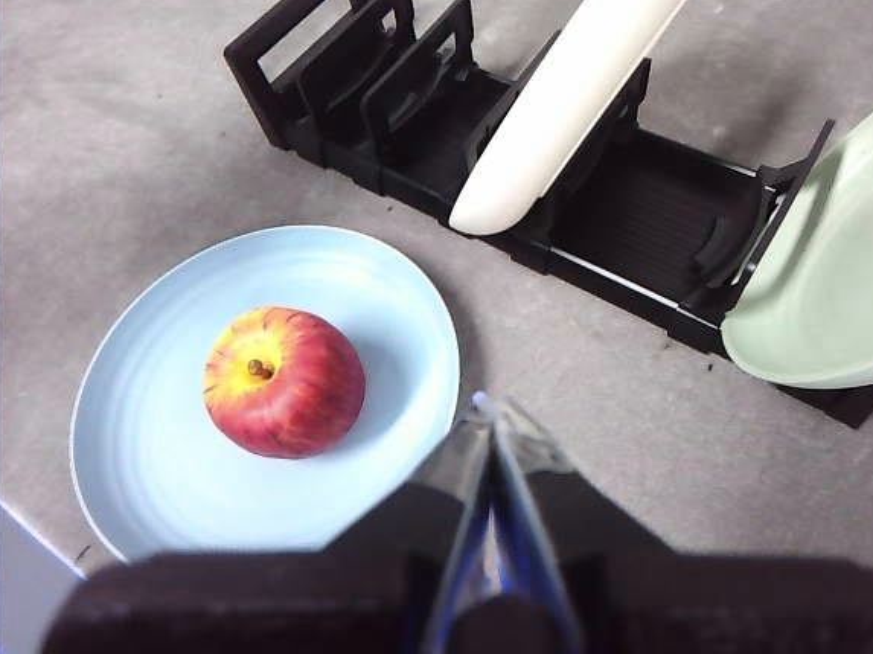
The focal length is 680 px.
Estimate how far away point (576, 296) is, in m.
0.392
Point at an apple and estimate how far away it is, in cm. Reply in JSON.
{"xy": [284, 372], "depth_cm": 30.0}
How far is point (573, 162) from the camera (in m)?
0.343
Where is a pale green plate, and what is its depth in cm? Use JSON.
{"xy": [855, 299], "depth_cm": 30.8}
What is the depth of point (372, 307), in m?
0.392
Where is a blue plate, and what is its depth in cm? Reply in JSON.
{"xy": [162, 479], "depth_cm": 35.2}
